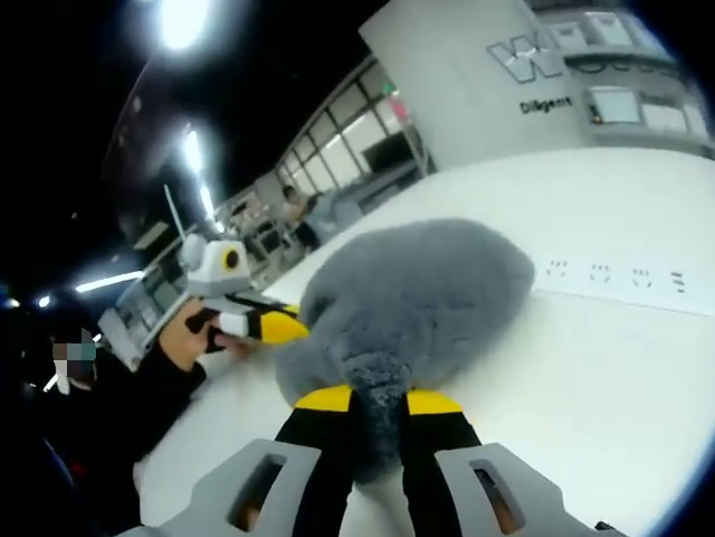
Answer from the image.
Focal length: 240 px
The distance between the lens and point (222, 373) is 12 inches.
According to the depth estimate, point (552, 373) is 4 inches from the camera.
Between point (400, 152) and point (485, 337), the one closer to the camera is point (485, 337).
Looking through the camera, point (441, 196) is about 21 inches away.
